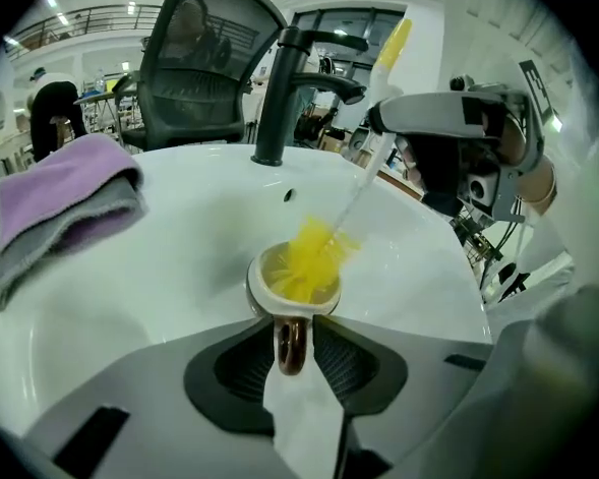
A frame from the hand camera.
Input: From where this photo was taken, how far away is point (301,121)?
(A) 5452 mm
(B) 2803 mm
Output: (B)
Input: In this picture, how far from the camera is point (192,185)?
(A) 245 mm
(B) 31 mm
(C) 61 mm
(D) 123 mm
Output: (D)
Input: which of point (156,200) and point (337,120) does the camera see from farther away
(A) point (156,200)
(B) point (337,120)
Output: (B)
